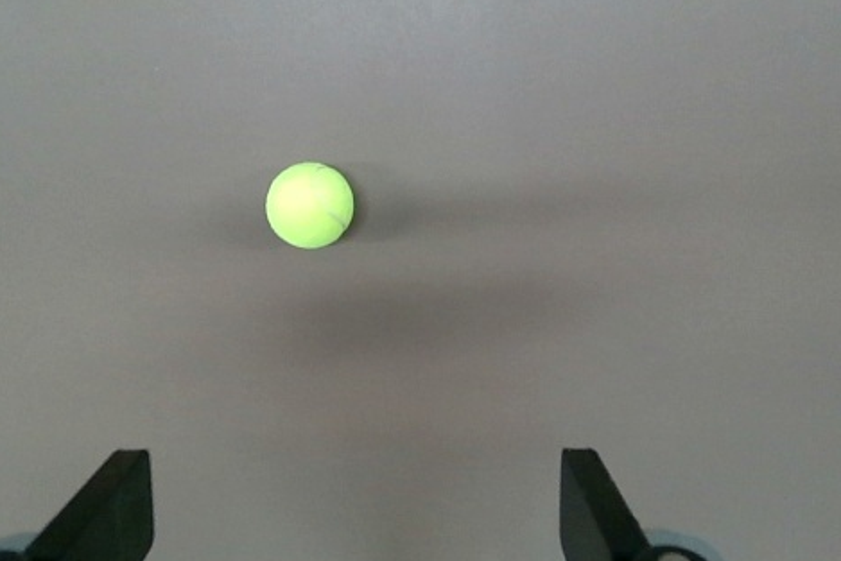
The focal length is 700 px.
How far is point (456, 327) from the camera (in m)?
0.57
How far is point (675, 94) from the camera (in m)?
0.52
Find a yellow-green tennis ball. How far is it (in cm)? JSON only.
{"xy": [309, 203], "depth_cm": 50.4}
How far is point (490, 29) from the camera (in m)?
0.52
